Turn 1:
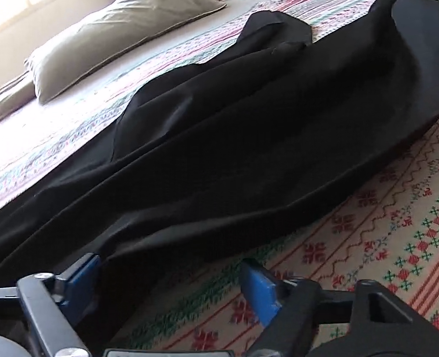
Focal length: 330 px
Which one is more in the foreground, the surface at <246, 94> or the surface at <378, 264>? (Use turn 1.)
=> the surface at <378, 264>
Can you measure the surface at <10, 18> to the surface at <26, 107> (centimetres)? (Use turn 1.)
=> 167.7 cm
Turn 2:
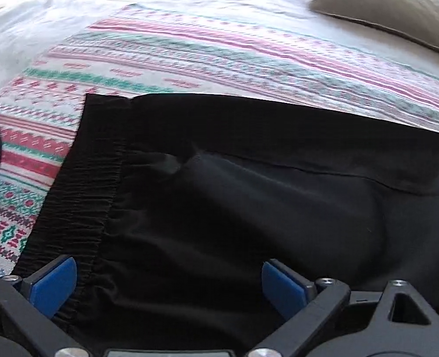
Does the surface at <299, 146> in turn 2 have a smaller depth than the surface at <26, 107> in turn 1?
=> yes
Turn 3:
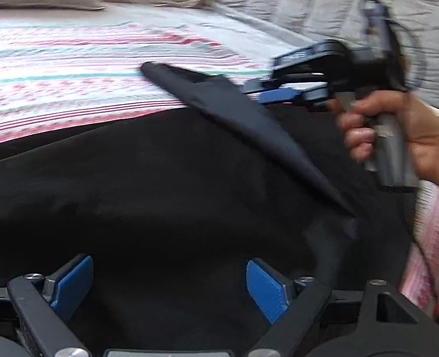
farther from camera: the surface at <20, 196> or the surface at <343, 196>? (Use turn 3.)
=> the surface at <343, 196>
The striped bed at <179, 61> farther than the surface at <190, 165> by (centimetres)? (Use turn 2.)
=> 18.0 cm
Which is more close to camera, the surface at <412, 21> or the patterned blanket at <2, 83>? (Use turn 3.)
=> the patterned blanket at <2, 83>
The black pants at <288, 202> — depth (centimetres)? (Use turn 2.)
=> 21.1 cm
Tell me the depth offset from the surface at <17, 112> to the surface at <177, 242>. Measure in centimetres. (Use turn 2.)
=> -11.2 cm
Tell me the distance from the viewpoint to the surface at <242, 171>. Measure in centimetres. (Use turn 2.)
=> 21.9 cm
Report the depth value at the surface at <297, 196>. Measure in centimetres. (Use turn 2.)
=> 22.0 cm
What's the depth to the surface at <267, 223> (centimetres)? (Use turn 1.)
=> 19.6 cm
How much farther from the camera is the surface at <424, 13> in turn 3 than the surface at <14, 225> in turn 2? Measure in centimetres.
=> 63.1 cm
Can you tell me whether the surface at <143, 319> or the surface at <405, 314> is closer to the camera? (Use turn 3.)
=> the surface at <405, 314>
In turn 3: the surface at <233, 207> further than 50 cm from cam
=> no
